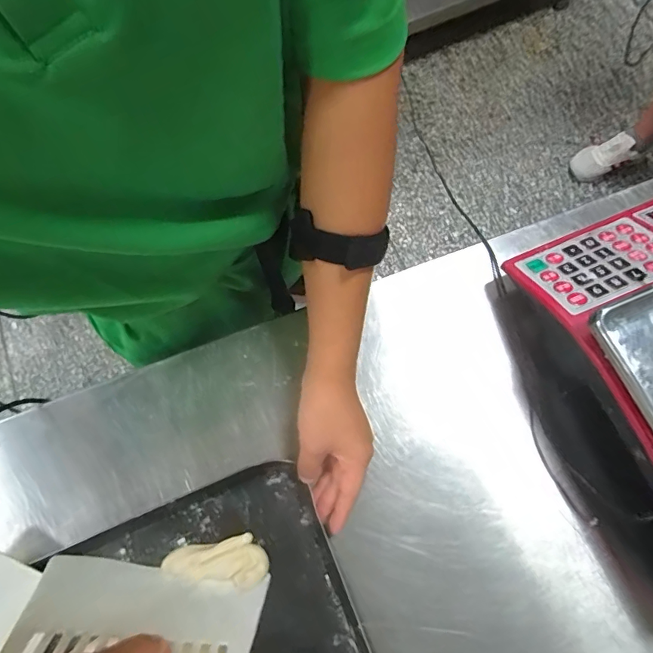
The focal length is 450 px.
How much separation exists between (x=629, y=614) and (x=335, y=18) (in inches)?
18.98

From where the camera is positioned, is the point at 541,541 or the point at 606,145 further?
the point at 606,145

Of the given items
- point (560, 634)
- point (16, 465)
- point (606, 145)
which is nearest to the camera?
point (560, 634)

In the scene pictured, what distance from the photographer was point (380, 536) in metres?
0.388

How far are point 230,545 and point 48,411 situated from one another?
0.700ft

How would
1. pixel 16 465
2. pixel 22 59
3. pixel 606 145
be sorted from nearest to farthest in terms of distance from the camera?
pixel 22 59 < pixel 16 465 < pixel 606 145

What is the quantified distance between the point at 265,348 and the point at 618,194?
39.5 cm

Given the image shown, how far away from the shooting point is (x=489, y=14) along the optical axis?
4.943ft

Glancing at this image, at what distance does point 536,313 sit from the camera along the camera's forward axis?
1.326 ft

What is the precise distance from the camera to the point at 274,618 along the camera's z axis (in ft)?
1.204

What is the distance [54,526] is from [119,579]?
0.283 feet

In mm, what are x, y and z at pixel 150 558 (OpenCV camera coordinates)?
(-150, 198, 386)

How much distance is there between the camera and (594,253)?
0.399 m

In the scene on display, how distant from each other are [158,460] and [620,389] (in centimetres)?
38.3

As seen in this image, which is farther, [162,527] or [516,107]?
[516,107]

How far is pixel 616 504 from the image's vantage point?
0.395m

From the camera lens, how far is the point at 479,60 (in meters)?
1.502

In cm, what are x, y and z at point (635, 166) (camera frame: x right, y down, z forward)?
(92.9, -48.2, 136.2)

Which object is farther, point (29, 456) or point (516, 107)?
point (516, 107)

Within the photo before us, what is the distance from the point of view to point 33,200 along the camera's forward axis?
0.697 ft

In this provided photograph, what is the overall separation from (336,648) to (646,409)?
29.6cm

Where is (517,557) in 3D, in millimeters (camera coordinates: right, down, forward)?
(160, 194, 379)

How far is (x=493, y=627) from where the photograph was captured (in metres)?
0.369
